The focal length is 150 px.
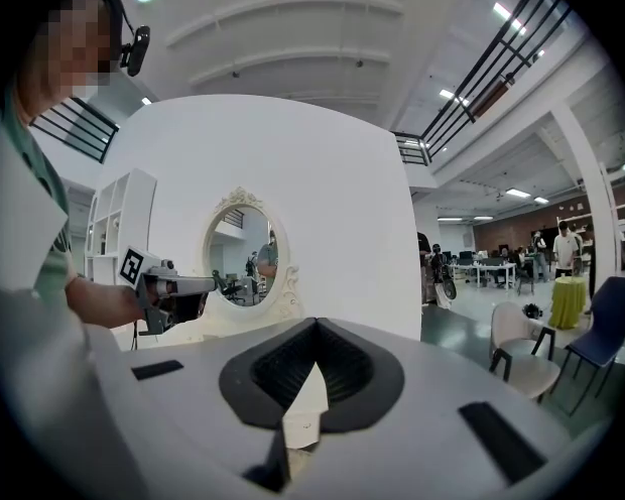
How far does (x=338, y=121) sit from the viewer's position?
861 mm

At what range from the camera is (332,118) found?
2.833 feet

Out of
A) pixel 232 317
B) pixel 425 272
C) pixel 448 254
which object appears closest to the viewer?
pixel 232 317

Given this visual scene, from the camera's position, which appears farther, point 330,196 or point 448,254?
point 448,254

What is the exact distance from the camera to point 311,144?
0.84 meters

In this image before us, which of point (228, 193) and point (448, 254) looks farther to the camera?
point (448, 254)

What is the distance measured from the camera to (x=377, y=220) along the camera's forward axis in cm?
80.6

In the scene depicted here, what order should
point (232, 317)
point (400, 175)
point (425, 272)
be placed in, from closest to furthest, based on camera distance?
point (232, 317), point (400, 175), point (425, 272)

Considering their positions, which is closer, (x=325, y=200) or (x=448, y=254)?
(x=325, y=200)

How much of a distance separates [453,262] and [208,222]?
7046mm

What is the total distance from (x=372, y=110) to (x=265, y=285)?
6106 millimetres

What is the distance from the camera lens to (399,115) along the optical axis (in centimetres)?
306.2

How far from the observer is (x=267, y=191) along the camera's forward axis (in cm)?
80.9

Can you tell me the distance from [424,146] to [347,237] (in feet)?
11.58

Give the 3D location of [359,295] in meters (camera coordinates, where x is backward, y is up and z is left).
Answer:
(-0.774, -0.244, -0.248)

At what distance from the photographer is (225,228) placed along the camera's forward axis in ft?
2.71

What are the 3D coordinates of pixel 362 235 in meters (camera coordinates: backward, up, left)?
(-0.798, 0.078, -0.269)

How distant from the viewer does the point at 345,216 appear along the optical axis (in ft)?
2.64

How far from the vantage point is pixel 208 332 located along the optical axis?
0.69 m

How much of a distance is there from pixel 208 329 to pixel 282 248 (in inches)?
24.75

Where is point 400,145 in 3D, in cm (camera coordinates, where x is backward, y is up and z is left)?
(-257.2, 220.7, -186.9)

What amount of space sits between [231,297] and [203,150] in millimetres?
1045

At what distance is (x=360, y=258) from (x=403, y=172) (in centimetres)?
64.2
